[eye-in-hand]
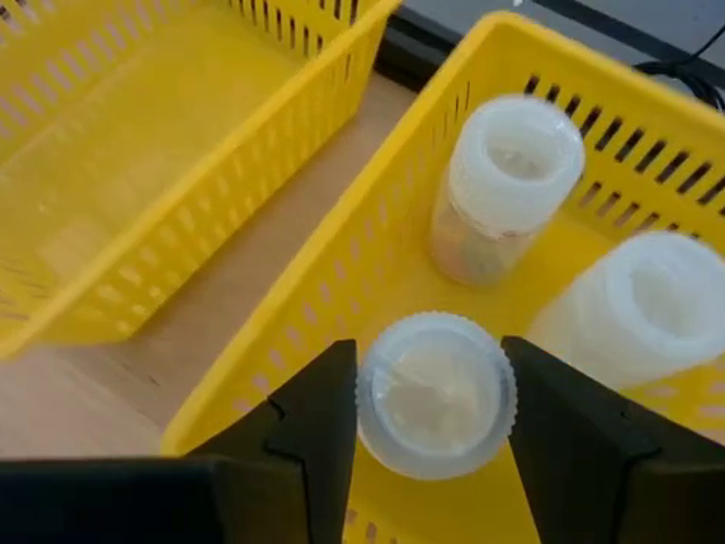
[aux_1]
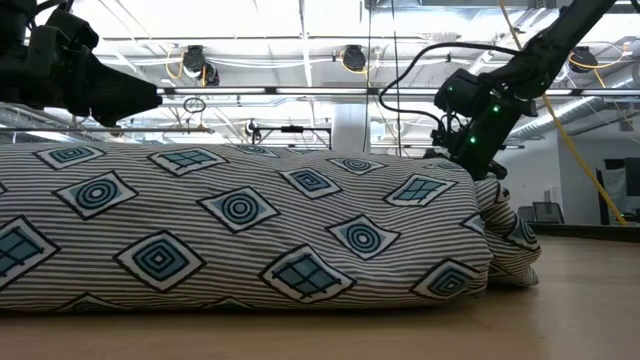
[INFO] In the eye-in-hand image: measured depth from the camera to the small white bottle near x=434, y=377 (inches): 3.3
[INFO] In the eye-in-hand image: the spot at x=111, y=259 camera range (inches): 4.5
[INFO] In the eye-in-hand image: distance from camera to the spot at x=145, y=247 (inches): 4.9
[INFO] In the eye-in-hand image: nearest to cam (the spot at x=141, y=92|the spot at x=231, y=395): spot at x=231, y=395
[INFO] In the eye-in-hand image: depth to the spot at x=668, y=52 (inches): 52.8
